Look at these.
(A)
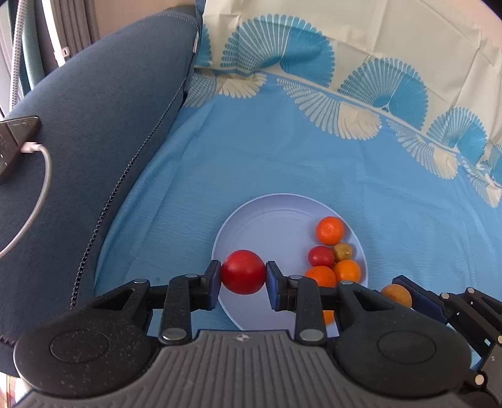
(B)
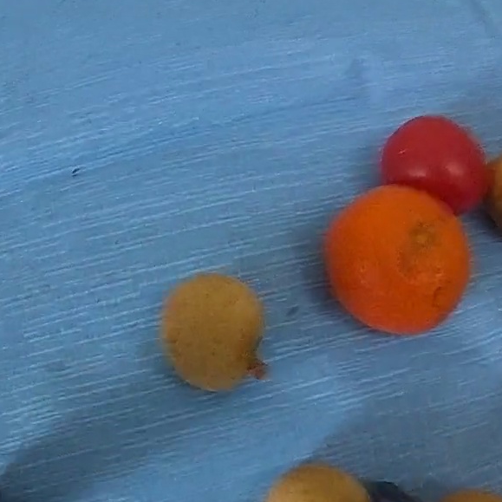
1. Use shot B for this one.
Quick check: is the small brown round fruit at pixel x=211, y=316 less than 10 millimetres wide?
No
